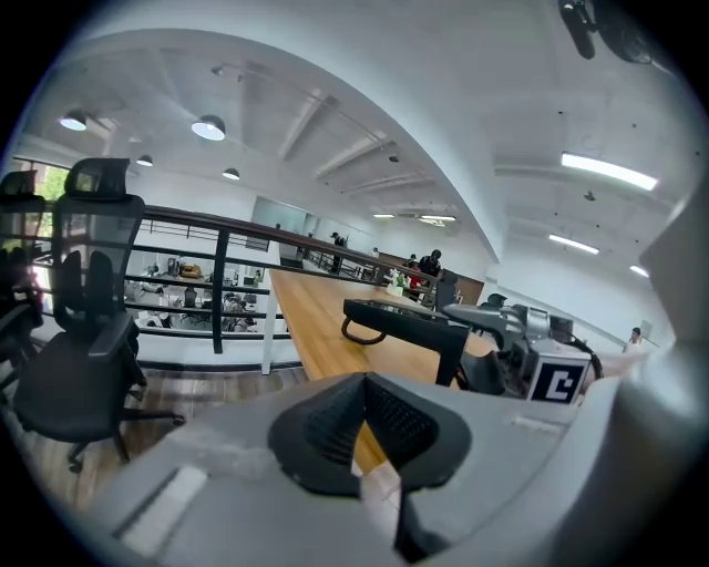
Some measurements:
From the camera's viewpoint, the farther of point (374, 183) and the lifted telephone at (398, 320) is point (374, 183).
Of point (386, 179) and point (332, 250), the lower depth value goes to point (332, 250).
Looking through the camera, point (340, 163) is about 4.0 meters away.
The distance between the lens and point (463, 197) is 2.0 meters.
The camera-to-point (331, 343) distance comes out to 0.4 meters.
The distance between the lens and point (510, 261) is 4.0 meters.
